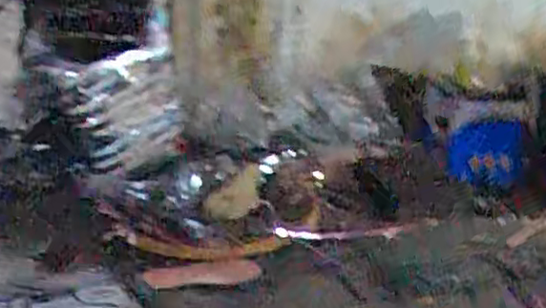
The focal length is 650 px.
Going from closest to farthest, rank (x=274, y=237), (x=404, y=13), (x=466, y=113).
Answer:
(x=274, y=237), (x=466, y=113), (x=404, y=13)

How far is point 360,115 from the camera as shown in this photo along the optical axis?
167.4 centimetres

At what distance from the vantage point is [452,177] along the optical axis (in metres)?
1.580

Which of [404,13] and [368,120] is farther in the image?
[404,13]

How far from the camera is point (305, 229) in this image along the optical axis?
56.42 inches

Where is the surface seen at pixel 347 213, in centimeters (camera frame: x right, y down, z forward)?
(19.4, 15.4, 168.2)

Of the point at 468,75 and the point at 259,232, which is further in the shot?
the point at 468,75

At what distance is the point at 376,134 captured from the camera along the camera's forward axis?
171.1cm

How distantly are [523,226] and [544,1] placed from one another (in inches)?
48.68

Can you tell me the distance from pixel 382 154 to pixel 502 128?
332 mm

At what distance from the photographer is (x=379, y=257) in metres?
1.414

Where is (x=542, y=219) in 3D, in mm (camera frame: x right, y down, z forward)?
(629, 153, 1512)

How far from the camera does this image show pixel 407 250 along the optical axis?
147.8cm

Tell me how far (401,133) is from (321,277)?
486 mm

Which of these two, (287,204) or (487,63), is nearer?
(287,204)

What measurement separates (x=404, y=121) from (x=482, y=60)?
0.539 metres

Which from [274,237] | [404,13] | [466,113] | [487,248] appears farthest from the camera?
[404,13]

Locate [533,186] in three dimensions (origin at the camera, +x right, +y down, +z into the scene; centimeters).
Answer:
(61.5, 7.6, 153.1)

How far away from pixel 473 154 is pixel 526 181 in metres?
0.135

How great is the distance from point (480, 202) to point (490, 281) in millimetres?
198

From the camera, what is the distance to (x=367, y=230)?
5.582 ft

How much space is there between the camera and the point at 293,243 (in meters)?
1.398

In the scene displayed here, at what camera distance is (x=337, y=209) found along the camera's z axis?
1.657 metres
